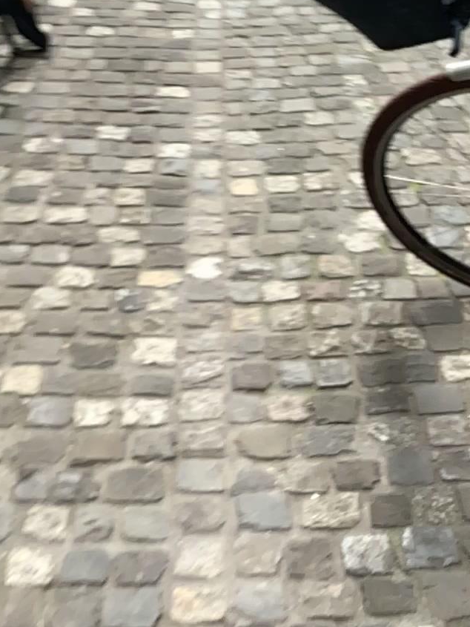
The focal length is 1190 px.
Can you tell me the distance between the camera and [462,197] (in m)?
2.90

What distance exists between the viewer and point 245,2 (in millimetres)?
4469

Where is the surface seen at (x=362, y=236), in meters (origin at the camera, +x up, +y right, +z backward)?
(0.19, 0.32, -2.95)

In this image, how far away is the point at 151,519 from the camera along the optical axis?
2123mm

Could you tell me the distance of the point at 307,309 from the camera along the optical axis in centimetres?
269

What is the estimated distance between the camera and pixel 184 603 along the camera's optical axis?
1.96 metres

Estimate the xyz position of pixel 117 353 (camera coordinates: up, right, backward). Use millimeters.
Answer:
(-85, -250, -2554)

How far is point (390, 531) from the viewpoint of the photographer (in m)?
2.08

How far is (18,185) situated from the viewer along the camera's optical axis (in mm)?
3193

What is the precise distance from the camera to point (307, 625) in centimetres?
191

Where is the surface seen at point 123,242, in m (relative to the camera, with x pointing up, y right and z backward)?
(0.18, -0.28, -2.96)

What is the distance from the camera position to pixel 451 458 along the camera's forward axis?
223 centimetres
